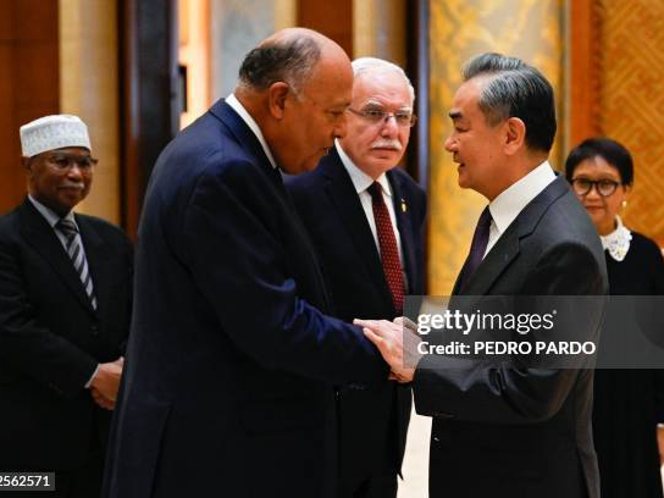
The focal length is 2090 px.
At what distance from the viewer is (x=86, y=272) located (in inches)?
273

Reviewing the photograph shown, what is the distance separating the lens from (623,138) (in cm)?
1639

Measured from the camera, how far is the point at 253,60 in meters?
4.97

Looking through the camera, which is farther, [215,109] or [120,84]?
[120,84]

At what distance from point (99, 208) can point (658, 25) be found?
4932mm

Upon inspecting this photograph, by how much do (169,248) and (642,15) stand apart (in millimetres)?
11994

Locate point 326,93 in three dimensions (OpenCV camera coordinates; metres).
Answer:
(-0.01, -0.37, 4.95)

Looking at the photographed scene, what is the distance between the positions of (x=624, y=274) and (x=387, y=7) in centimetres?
1050

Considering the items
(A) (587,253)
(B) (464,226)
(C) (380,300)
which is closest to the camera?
(A) (587,253)

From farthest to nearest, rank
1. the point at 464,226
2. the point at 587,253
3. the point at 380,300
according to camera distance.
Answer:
the point at 464,226 → the point at 380,300 → the point at 587,253

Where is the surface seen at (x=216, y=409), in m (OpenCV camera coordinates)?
(-0.26, 0.36, 4.72)

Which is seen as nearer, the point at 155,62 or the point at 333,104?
the point at 333,104

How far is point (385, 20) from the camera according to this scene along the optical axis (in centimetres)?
1755

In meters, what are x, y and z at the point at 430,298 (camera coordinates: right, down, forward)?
(0.72, 0.36, 15.26)

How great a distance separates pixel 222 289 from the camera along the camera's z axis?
4.58 m

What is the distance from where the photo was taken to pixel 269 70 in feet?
16.2

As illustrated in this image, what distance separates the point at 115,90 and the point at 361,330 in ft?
42.7

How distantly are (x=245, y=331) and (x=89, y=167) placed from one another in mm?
2744

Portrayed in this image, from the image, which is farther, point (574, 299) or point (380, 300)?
point (380, 300)

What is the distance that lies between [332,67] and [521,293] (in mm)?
756

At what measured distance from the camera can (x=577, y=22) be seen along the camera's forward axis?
53.2 feet

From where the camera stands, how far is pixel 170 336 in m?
4.74

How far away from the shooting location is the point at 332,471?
16.7 ft
